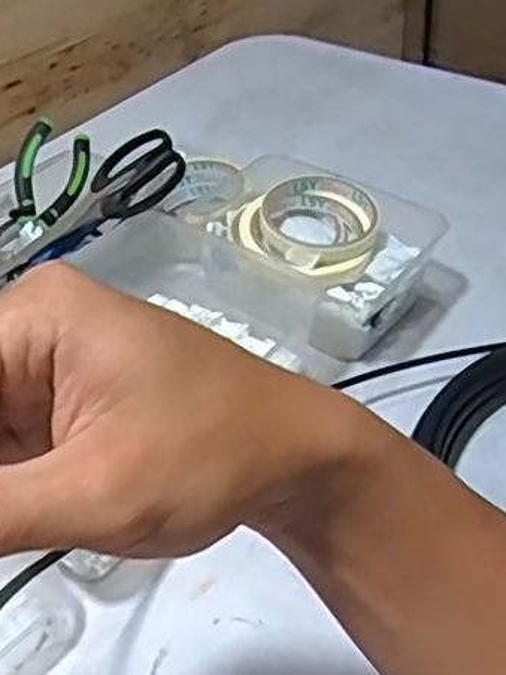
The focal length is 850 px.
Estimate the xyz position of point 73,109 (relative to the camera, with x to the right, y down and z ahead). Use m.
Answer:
(-0.218, -0.277, 1.029)

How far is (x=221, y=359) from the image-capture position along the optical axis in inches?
9.39

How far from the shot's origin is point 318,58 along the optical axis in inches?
38.17

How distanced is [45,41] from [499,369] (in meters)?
0.67

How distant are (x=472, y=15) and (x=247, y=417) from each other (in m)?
1.46

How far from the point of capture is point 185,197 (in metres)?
0.75

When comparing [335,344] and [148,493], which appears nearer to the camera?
[148,493]

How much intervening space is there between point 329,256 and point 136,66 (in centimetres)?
60.5

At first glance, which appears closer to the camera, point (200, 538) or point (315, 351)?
point (200, 538)

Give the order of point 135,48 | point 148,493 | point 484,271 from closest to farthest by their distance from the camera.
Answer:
point 148,493, point 484,271, point 135,48

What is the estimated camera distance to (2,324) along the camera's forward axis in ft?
0.73

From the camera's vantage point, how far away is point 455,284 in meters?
0.66

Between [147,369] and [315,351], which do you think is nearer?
[147,369]

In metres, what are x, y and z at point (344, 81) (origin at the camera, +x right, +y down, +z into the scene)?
(0.099, -0.279, 0.918)

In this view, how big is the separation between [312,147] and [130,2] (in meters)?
0.37

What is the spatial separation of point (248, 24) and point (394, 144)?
50.7 centimetres

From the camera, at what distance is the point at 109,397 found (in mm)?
218

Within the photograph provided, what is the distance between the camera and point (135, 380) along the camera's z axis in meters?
0.22

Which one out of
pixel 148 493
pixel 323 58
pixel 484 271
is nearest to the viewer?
pixel 148 493

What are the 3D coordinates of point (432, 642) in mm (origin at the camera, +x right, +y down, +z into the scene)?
(56, 95, 271)

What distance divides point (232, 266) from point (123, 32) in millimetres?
552

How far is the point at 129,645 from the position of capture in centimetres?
45.8

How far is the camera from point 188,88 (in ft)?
3.12
